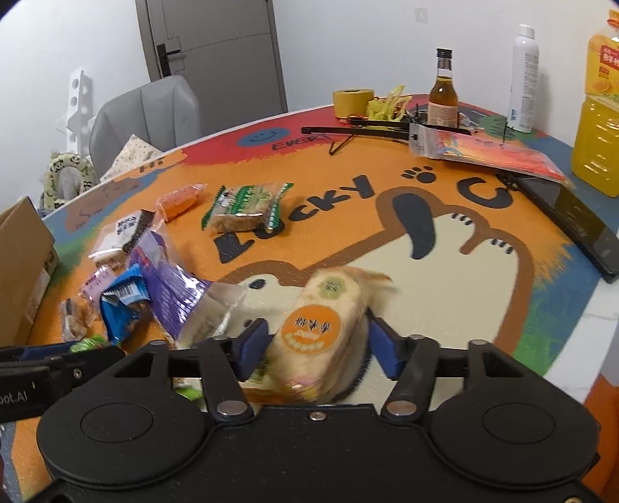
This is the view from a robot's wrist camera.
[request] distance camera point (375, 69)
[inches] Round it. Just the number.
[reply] 36
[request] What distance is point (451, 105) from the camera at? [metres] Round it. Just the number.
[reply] 0.37
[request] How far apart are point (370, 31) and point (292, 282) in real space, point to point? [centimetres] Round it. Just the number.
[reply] 107
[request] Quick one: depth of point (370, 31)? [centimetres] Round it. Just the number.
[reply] 83
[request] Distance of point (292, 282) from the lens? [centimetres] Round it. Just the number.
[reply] 20
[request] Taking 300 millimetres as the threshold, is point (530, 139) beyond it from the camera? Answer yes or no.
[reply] Yes.
